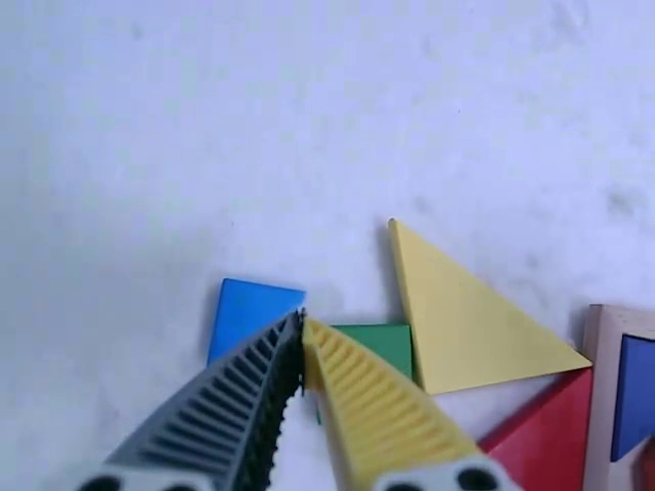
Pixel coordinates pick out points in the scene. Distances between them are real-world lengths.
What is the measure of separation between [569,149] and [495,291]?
0.073 m

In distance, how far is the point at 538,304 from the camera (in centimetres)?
19.1

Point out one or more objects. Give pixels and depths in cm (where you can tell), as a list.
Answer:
- green square [374, 343]
- yellow triangle [461, 318]: 17.9 cm

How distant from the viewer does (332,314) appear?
18.2 cm

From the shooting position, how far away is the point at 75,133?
18.4cm

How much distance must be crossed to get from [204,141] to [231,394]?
122 millimetres

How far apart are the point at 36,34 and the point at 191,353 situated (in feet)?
0.479

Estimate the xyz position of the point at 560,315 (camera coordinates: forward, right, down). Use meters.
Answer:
(0.191, 0.096, 0.028)

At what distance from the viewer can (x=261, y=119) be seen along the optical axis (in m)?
0.193

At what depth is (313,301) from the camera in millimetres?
182

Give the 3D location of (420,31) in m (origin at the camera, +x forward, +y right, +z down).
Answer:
(0.207, 0.041, -0.096)

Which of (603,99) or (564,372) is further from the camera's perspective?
(603,99)

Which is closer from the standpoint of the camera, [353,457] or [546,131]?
[353,457]

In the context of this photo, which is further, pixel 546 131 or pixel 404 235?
pixel 546 131

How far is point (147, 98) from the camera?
7.46 inches

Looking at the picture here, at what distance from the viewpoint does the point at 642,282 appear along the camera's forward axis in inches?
7.75

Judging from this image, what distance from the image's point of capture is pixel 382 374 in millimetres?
105
